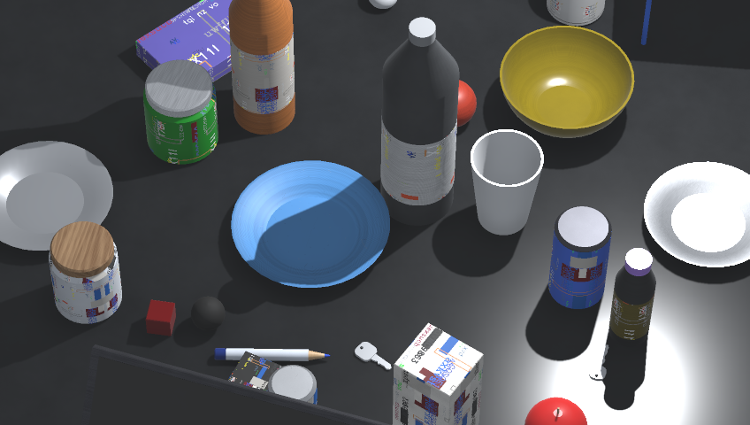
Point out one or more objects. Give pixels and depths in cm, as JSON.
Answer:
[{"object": "jar", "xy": [85, 273], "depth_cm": 306.1}, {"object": "key", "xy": [371, 354], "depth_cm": 311.5}]

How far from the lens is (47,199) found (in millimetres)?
3246

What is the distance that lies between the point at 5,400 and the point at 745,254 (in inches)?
34.77

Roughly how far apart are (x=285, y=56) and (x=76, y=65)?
1.029 feet

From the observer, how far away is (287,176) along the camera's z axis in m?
3.255

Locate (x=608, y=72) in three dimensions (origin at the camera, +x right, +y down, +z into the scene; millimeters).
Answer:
(290, -174, 3343)

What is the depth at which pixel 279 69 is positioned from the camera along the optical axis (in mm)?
3226

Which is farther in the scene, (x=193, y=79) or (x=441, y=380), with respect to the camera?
(x=193, y=79)

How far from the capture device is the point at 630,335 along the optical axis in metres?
3.109

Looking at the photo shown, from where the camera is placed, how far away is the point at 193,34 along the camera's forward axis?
337.2 cm

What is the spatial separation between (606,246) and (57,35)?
789 millimetres

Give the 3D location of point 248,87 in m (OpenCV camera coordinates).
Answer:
(-0.152, -0.151, 3.247)

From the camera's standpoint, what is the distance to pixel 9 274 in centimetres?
318.4

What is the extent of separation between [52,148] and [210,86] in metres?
0.215

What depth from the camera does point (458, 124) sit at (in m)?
3.299

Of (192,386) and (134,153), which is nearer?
(192,386)

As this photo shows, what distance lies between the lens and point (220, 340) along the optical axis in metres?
3.129

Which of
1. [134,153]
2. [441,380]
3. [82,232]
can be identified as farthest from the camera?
[134,153]
